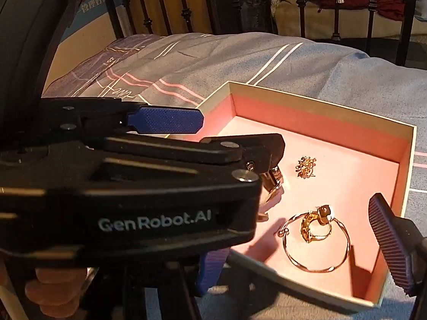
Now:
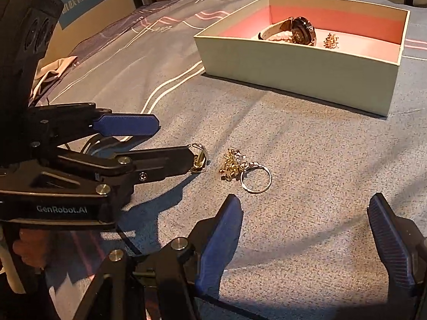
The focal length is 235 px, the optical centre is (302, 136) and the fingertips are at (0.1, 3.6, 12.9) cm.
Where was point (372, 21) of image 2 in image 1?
[367, 134]
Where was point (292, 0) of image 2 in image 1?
[259, 93]
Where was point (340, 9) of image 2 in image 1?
[322, 114]
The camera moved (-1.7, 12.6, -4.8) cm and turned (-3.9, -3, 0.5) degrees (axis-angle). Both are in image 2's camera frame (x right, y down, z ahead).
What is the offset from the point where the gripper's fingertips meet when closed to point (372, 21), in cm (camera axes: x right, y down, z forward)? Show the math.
Match in image 1: (367, 134)
Lens distortion: too large to triangulate
Depth ≈ 25.9 cm
Right of the camera ≈ 8.6 cm
Down from the camera ≈ -14.3 cm
Offset = (right, down, depth) − fingertips = (8.6, -14.3, 25.9) − (0.1, 3.6, 12.9) = (8.5, -17.9, 13.0) cm
Between the fingers? no
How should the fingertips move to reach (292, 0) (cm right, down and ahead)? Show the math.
Match in image 1: (259, 93)
Lens distortion: too large to triangulate
Depth ≈ 28.2 cm
Right of the camera ≈ -1.4 cm
Down from the camera ≈ -18.5 cm
Offset = (right, down, depth) − fingertips = (-1.4, -18.5, 28.2) − (0.1, 3.6, 12.9) = (-1.5, -22.1, 15.3) cm
Between the fingers? no
